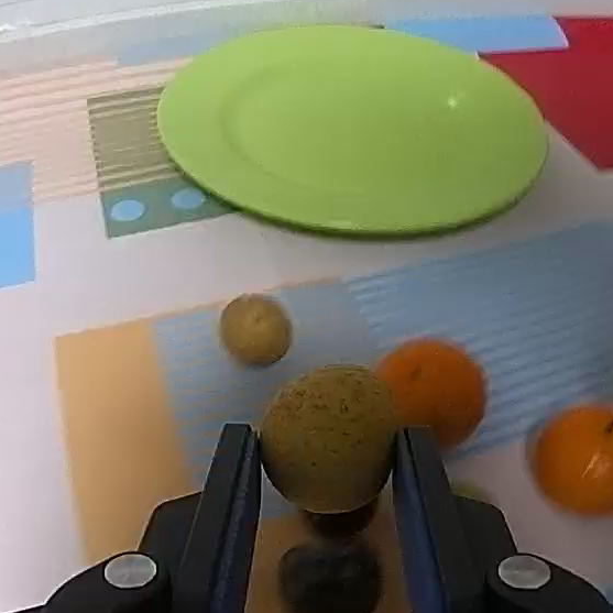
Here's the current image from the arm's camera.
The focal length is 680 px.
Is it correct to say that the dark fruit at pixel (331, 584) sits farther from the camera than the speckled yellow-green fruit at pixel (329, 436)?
Yes
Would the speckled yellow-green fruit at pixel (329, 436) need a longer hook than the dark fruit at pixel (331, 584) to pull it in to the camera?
No
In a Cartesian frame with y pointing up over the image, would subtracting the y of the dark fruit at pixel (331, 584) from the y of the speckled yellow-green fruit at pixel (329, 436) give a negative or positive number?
Positive
